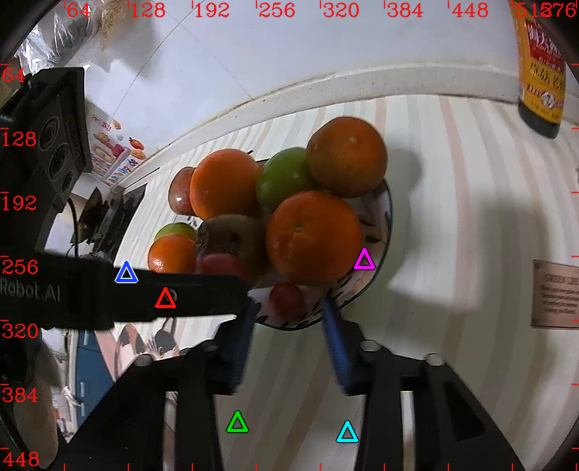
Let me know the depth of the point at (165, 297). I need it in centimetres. 7.2 cm
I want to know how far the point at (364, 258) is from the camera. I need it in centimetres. 14.0 cm
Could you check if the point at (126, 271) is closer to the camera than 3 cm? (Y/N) N
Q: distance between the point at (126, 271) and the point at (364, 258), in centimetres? 13.1 cm
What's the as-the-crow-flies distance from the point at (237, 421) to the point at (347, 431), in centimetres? 9.8 cm
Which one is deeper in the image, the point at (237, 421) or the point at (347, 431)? the point at (237, 421)
